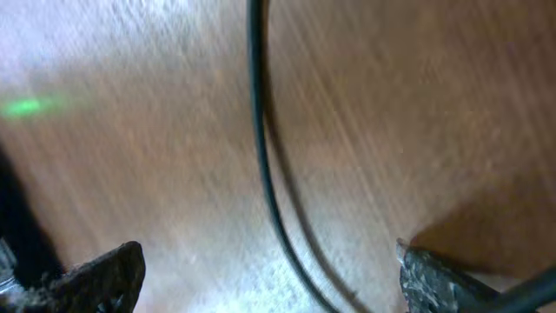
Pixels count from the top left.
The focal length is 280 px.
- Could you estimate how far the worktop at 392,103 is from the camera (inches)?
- 3.4 inches
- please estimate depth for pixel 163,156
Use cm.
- 13.6 centimetres
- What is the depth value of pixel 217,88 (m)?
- 0.112 metres
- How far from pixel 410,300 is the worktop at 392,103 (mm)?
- 62 millimetres
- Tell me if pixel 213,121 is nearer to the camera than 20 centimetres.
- yes
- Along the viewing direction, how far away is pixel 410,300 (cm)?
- 8.9 centimetres
